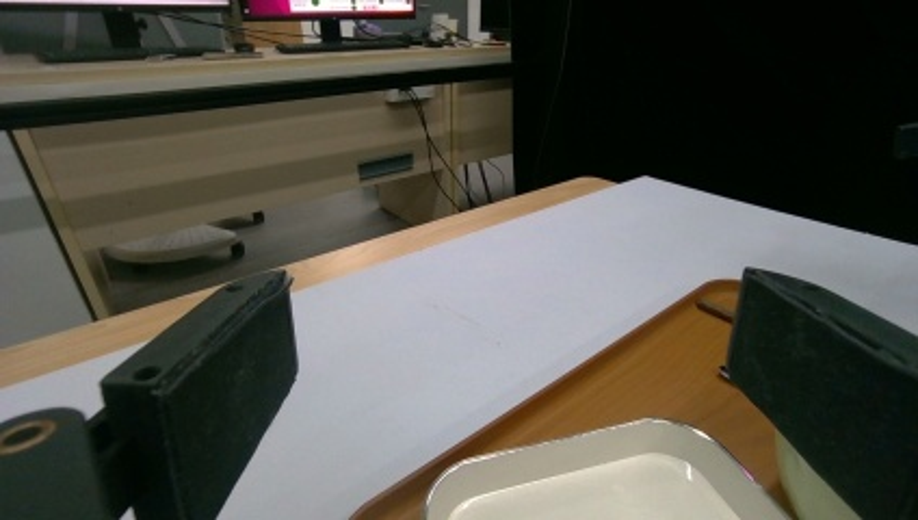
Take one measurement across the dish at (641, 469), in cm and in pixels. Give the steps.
Actual size ≈ 13.7 cm
Opposite edges: (449, 469), (741, 469)
Size in the image = 741 - 449 = 292 px
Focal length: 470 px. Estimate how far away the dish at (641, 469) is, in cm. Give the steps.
Distance = focal length · actual size / size in the image = 470 · 13.7 / 292 = 22.1 cm
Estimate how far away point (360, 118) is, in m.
1.434
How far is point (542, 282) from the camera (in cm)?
41.9
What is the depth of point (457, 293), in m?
0.406
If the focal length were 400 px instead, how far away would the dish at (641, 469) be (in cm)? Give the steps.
Distance = focal length · actual size / size in the image = 400 · 13.7 / 292 = 18.8 cm
